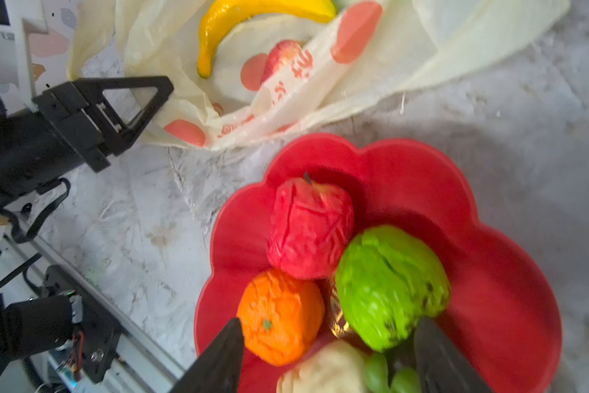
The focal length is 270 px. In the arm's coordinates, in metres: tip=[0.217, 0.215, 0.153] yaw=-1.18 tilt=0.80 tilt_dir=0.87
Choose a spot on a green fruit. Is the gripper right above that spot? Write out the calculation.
Green fruit: pixel (392, 284)
Where the gripper would land: (381, 298)
Offset right in the image ≈ 0.007 m
Offset up in the image ≈ 0.008 m
Image right, in the arm's axes = (cos(yaw), sin(yaw)) = (cos(-1.18), sin(-1.18)) = (0.381, -0.925)
Image up, in the arm's axes = (-sin(yaw), cos(yaw)) = (0.925, 0.381)
Move = offset right · image right + offset up · image up = 0.007 · (0.381, -0.925) + 0.008 · (0.925, 0.381) = (0.010, -0.003) m
Target = tip + move = (0.217, 0.215) + (0.010, -0.003) = (0.227, 0.212) m
Length of the move = √(0.010² + (-0.003)²) = 0.010 m
Lined up (within 0.02 m)? 0.010 < 0.02, so yes
